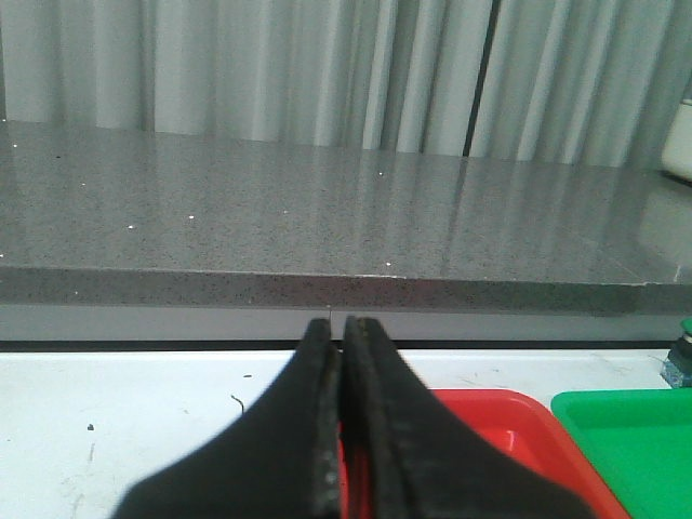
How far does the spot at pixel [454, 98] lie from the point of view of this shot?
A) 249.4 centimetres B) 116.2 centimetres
B

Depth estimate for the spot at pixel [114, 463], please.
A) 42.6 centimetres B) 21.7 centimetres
A

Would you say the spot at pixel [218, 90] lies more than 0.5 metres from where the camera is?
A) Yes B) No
A

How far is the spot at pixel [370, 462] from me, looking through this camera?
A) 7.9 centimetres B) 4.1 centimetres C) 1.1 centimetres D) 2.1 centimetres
A

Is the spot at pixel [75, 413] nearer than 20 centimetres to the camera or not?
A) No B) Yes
A

